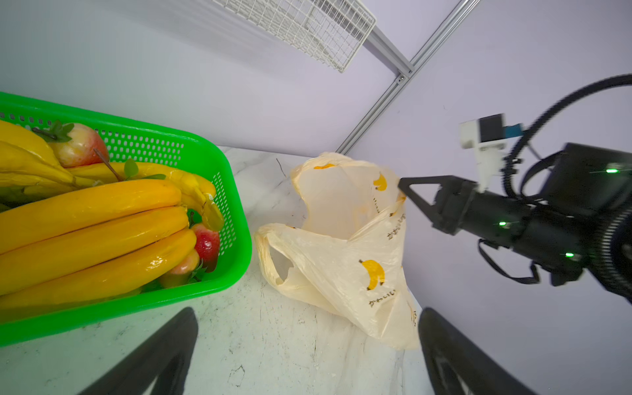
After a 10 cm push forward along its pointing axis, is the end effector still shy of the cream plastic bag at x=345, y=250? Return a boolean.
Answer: true
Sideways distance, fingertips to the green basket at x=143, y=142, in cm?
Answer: Approximately 26.3 cm left.
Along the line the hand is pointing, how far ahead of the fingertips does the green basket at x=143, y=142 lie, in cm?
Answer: About 29.6 cm along the axis.
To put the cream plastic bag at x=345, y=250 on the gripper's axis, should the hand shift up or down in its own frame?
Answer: Move down.
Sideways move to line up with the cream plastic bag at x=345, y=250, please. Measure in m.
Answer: Should be 0.051 m right.
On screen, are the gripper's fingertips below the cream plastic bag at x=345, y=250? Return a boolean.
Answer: True.
